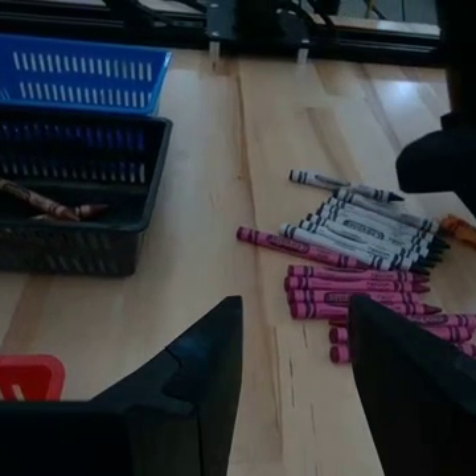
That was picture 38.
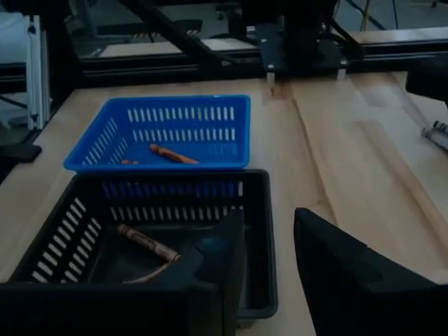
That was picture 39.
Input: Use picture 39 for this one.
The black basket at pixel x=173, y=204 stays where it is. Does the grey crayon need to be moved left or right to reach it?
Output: left
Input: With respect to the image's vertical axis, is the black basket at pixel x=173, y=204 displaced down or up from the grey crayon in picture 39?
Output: down
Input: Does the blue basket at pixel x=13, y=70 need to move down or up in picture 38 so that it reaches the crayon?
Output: down
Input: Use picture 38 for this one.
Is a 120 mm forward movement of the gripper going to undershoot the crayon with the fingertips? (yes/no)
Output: Yes
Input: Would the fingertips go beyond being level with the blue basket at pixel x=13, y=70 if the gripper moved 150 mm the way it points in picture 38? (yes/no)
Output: No
